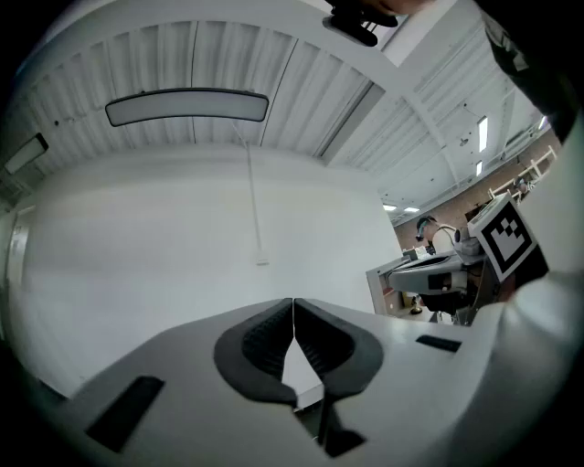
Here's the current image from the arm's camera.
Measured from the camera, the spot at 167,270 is 0.714 meters away.
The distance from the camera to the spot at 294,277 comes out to 1.025 meters.
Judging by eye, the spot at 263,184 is 1.211 meters from the camera.
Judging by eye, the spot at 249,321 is 0.072 meters from the camera.
